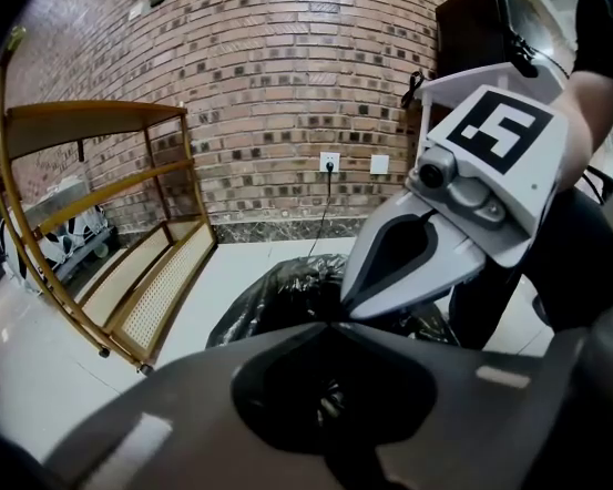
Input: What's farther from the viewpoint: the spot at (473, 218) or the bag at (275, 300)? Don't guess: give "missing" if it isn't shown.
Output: the bag at (275, 300)
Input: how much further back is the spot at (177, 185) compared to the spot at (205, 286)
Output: about 9.6 cm
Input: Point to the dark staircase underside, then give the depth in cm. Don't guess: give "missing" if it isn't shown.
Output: missing
